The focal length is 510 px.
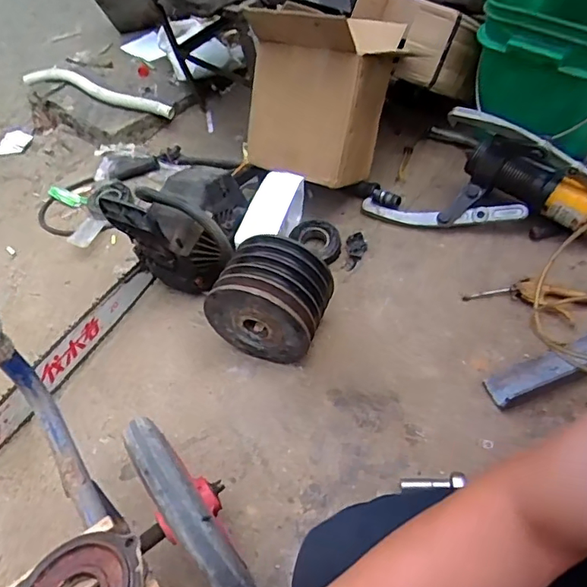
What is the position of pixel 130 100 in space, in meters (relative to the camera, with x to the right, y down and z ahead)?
(-0.436, -0.516, 1.353)

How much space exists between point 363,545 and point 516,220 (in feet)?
2.077

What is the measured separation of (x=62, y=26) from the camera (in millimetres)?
1648

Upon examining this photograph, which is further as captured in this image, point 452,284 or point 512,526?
point 452,284

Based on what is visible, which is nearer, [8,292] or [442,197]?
[442,197]

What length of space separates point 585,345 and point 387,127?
22.79 inches

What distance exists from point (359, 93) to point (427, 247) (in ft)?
1.037

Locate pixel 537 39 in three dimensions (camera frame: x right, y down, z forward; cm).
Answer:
(34.4, -35.8, 71.5)

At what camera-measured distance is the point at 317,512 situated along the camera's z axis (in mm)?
783

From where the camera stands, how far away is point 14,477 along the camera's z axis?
0.897 metres

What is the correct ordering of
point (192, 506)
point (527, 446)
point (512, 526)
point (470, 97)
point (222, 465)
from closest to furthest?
point (512, 526), point (192, 506), point (527, 446), point (222, 465), point (470, 97)

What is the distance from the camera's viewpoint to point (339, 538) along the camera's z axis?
532 millimetres

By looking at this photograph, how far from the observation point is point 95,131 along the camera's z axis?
4.477 ft

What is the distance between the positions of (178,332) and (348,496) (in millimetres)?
481

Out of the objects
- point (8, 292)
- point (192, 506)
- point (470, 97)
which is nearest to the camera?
point (192, 506)

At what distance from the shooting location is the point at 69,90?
1.448m

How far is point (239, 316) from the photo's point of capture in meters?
0.895

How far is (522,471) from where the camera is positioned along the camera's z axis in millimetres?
362

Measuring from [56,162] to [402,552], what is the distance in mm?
1417

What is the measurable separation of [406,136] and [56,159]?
0.983 m

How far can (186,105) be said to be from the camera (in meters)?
1.408

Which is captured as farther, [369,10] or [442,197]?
[442,197]

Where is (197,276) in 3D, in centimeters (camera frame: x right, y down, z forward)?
(-19.6, -3.6, 103.0)
